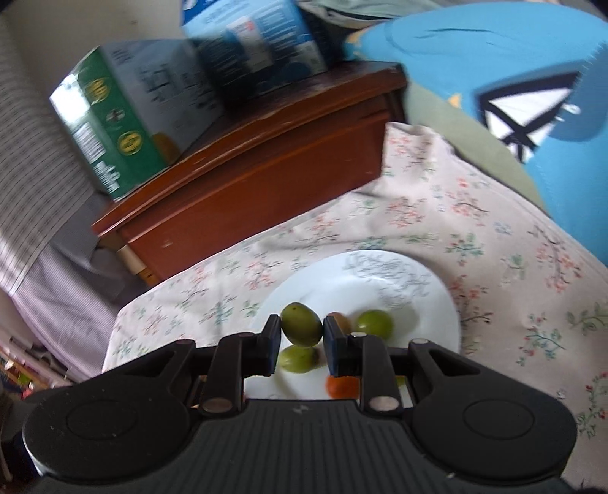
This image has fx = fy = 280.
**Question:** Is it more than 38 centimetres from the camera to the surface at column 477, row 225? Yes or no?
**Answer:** No

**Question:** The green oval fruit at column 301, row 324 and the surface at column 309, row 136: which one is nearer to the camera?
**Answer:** The green oval fruit at column 301, row 324

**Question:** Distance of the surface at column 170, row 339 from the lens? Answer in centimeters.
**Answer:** Around 35.6 centimetres

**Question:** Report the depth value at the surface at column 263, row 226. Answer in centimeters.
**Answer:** Around 41.0 centimetres

